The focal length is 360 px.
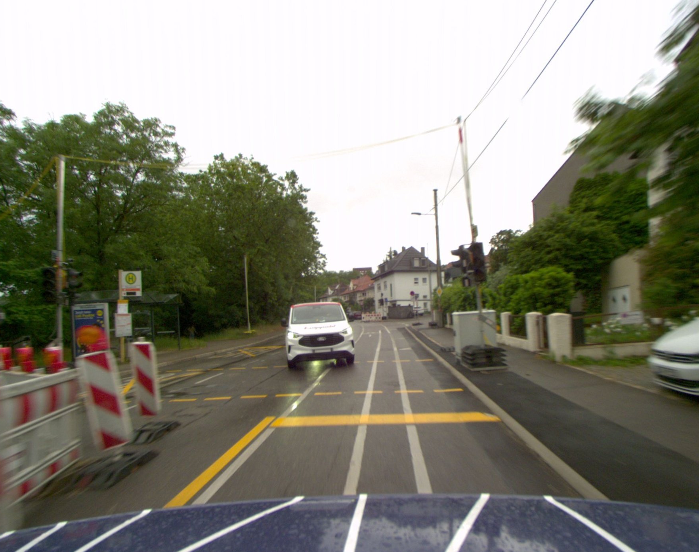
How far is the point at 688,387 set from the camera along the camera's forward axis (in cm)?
429

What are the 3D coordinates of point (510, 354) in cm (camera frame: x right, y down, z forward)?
(519, 251, 1115)

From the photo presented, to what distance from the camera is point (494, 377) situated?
25.5ft

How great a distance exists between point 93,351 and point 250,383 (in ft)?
27.0

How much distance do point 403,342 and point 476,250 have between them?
10720 mm

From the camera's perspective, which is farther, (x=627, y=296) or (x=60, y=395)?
(x=627, y=296)

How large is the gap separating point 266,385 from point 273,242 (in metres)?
25.2

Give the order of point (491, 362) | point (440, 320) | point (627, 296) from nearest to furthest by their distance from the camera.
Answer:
point (491, 362)
point (627, 296)
point (440, 320)

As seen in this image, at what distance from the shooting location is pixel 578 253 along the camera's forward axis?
16.2 m

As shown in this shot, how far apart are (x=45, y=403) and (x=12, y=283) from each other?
14.3 m

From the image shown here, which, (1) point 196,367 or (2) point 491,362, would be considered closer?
(2) point 491,362

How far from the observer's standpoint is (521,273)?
658 inches

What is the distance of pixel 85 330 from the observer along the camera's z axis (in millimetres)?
13428

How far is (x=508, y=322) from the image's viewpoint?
39.1 feet

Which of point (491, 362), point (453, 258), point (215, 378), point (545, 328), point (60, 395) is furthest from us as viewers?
point (215, 378)

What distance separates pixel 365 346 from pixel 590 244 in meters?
11.1

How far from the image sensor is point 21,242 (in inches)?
626

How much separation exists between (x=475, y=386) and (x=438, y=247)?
18255 mm

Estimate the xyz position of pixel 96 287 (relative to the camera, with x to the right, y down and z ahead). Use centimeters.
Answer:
(-1150, 61, 1704)

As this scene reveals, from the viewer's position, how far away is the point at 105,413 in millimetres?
3721

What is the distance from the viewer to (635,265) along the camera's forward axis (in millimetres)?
12068

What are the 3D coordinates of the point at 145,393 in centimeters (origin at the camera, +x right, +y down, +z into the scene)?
(-260, 151, 460)

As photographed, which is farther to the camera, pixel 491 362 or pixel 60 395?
pixel 491 362
